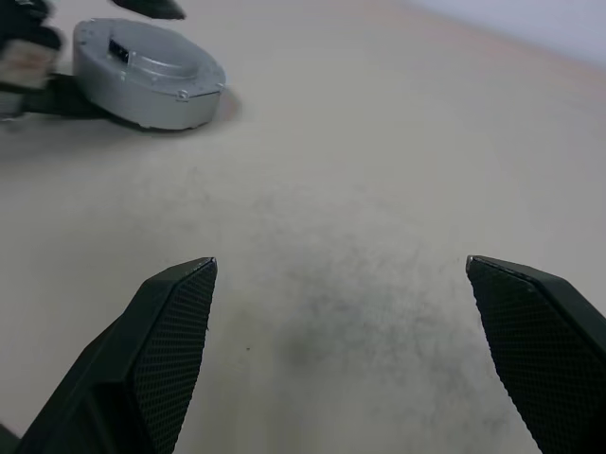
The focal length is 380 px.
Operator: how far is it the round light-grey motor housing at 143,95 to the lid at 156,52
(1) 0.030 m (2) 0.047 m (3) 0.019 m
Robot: 1
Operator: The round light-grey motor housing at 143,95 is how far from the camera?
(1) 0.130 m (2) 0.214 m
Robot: 2
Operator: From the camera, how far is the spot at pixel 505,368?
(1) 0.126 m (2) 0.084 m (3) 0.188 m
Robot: 2
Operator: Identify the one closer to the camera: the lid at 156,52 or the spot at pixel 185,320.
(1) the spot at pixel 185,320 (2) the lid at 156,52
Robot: 1
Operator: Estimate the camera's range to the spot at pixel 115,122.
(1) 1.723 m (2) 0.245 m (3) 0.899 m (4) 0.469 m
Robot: 2
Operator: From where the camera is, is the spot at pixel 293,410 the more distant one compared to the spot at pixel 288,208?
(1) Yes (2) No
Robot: 2
